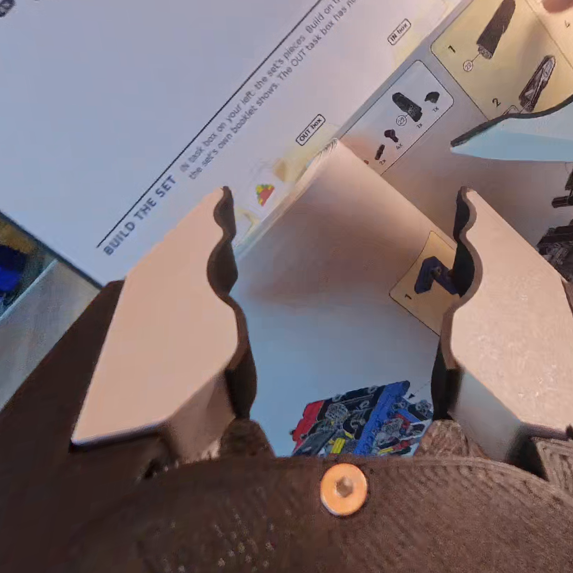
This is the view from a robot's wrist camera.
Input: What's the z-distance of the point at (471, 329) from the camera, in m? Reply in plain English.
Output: The point at (471, 329) appears at a camera distance of 0.075 m.
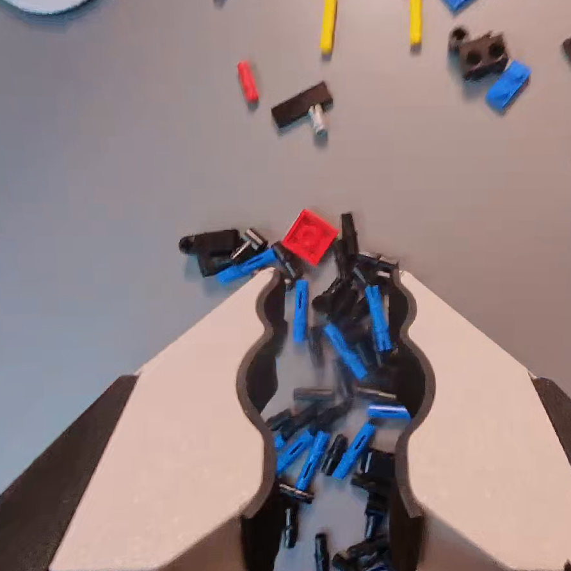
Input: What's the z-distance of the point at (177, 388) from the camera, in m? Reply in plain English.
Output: The point at (177, 388) appears at a camera distance of 0.093 m.
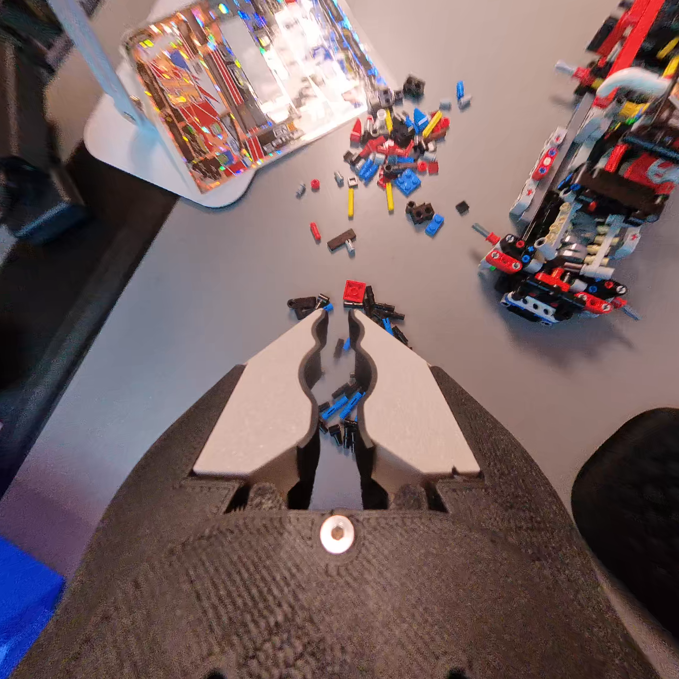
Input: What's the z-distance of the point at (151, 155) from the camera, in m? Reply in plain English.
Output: The point at (151, 155) appears at a camera distance of 0.256 m.
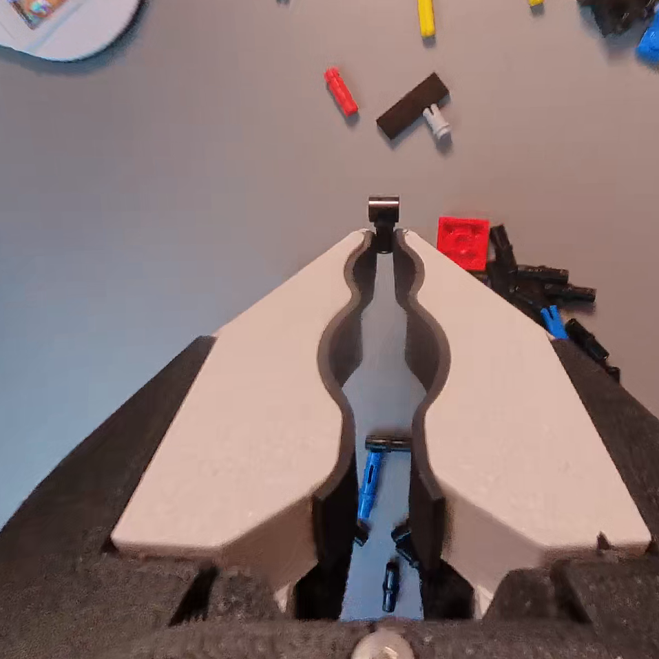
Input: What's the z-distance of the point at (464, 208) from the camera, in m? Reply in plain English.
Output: The point at (464, 208) appears at a camera distance of 0.175 m.
